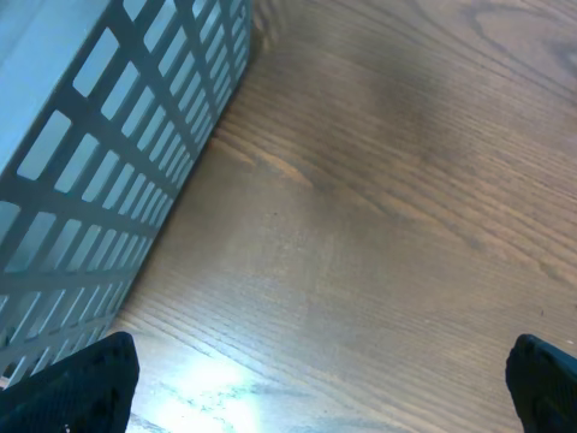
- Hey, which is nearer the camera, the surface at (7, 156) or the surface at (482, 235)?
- the surface at (7, 156)
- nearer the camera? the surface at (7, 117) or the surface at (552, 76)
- the surface at (7, 117)
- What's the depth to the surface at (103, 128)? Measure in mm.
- 174 mm
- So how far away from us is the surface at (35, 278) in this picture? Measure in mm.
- 179 mm
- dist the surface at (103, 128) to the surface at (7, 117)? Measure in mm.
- 57 mm
